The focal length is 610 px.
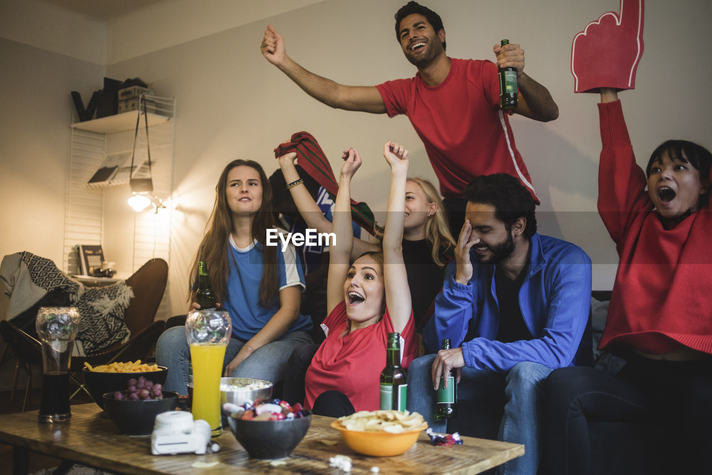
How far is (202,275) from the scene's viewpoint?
6.49 feet

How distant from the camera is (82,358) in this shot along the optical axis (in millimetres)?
3111

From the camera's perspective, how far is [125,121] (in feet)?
15.2

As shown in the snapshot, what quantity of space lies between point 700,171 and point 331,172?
165 centimetres

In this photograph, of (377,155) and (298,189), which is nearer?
(298,189)

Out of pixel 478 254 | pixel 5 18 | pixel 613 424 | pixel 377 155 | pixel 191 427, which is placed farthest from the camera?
pixel 5 18

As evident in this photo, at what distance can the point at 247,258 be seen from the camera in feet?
9.00

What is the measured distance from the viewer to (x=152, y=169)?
4676mm

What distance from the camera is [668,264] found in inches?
73.4

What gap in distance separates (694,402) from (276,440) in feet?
3.69

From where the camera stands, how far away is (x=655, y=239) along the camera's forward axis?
1.92 metres

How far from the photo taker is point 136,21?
491 centimetres

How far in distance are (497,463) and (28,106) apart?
4.58 m

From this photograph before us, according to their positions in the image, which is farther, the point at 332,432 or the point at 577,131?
the point at 577,131

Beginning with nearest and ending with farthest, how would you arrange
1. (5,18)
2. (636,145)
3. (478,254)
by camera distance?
(478,254)
(636,145)
(5,18)

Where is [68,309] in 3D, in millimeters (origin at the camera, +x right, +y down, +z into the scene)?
(-768, 191, 1615)

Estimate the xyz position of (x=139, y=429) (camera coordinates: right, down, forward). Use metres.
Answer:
(-0.50, 0.44, 1.38)

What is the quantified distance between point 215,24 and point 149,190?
4.24ft

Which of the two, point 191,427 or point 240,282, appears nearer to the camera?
point 191,427

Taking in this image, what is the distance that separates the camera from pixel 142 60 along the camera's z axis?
484 cm

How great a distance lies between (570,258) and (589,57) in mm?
818

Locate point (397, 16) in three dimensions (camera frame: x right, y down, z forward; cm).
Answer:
(20, -103, 282)

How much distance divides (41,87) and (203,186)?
159 cm
